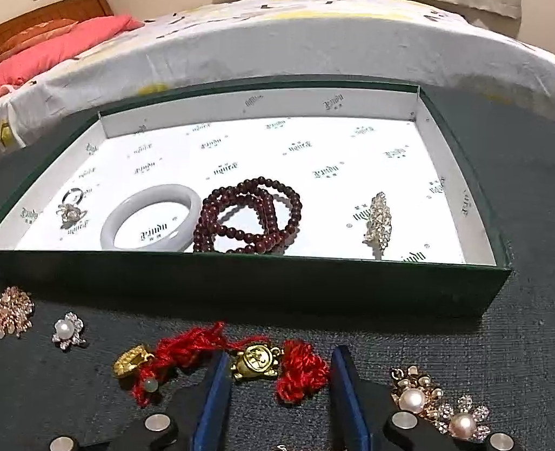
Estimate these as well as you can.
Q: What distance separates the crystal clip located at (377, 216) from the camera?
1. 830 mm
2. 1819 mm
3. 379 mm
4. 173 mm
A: 4
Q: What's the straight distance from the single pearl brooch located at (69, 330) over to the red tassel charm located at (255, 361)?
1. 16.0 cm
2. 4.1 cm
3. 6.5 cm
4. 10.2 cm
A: 4
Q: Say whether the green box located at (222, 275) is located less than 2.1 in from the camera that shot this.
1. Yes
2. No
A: 2
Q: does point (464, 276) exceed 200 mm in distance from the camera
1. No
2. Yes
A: 1
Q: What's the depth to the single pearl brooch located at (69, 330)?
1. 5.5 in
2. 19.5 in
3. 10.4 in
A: 1
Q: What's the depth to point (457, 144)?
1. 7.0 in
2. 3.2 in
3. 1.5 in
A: 1
